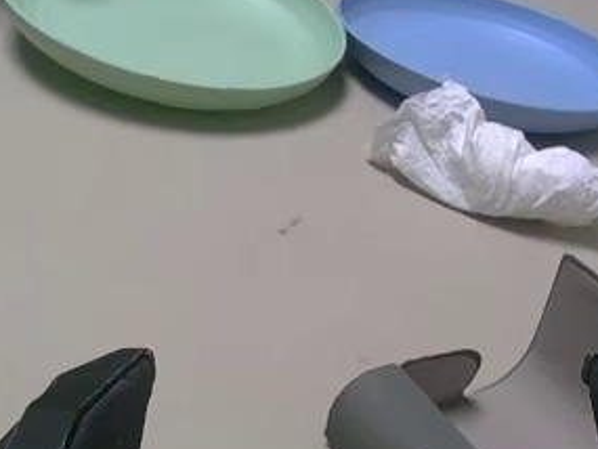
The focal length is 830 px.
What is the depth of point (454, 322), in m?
0.31
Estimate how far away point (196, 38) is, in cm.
47.0
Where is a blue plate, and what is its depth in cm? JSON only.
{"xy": [542, 78], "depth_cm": 51.8}
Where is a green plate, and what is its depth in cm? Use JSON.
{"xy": [183, 22], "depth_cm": 48.7}
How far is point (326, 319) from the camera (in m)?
0.29
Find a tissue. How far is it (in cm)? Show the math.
Location: (477, 164)
Opposite edges: (395, 113), (594, 222)
Span in pixels = √((594 − 395)² + (222 − 113)²) = 227 px
Physical span ≈ 10.1 cm
Depth = focal length × physical span ÷ span in pixels = 830 × 10.1 ÷ 227 = 36.9 cm
